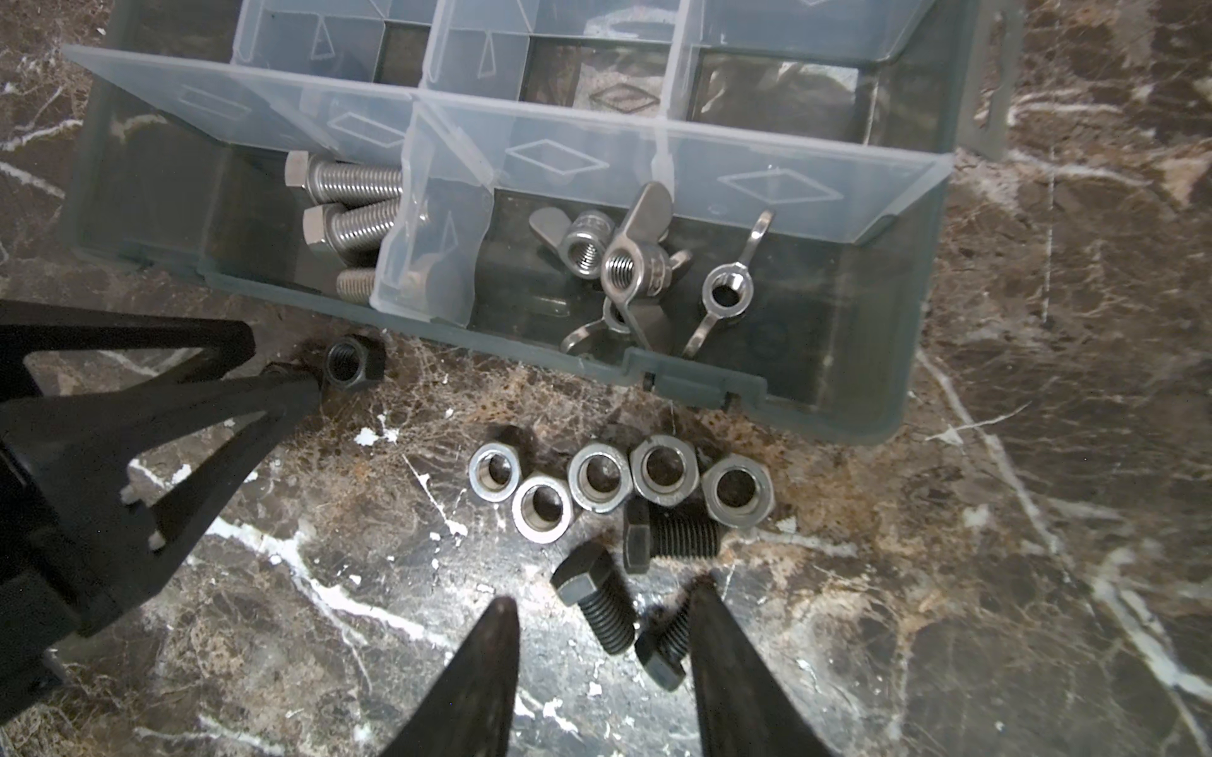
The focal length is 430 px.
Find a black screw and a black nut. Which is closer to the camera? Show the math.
Black screw: pixel (587, 581), depth: about 14.6 cm
Black nut: pixel (355, 361), depth: about 18.9 cm
Compare the depths: 14.6 < 18.9
Answer: black screw
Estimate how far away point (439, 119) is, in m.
0.13
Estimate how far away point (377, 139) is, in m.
0.16
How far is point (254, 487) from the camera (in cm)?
19.8
